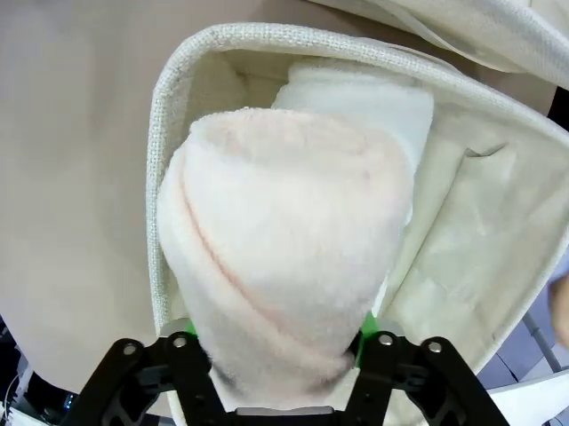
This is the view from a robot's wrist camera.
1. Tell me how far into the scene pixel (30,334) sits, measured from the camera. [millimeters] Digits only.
339
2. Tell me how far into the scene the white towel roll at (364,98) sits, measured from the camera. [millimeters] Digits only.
127
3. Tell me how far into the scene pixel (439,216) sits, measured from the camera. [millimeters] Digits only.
252
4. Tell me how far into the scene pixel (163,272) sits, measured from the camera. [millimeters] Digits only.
129
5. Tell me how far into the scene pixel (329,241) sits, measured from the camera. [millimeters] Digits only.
84
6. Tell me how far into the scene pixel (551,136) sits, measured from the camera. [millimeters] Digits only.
110
